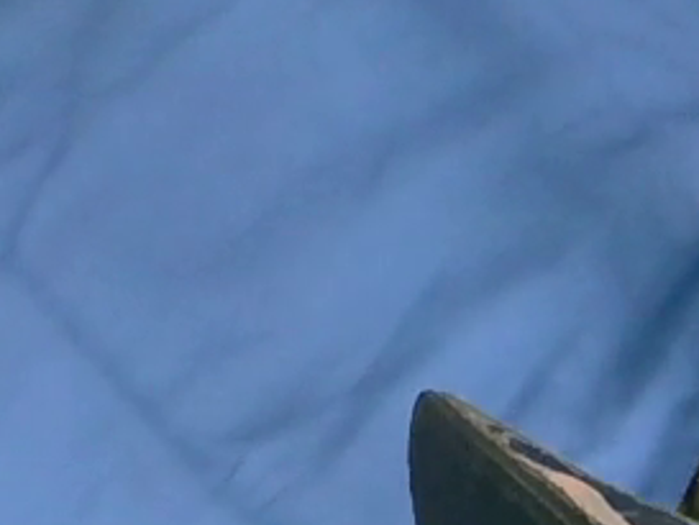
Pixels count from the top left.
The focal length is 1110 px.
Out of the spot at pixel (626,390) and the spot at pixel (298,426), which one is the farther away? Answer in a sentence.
Of the pair the spot at pixel (626,390) and the spot at pixel (298,426), the one farther out is the spot at pixel (626,390).
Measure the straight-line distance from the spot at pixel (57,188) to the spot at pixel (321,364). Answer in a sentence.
The direct distance between the spot at pixel (57,188) and the spot at pixel (321,364) works out to 0.135 metres.
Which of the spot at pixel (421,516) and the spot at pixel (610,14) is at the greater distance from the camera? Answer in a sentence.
Comparing how far the spot at pixel (421,516) and the spot at pixel (610,14) are from the camera, the farther is the spot at pixel (610,14).
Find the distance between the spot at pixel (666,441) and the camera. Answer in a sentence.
The distance between the lens and the spot at pixel (666,441) is 0.590 metres.
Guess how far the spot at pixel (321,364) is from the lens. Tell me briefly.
The depth of the spot at pixel (321,364) is 0.465 metres.
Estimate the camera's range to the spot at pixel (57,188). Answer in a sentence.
From the look of it, the spot at pixel (57,188) is 0.398 metres from the camera.
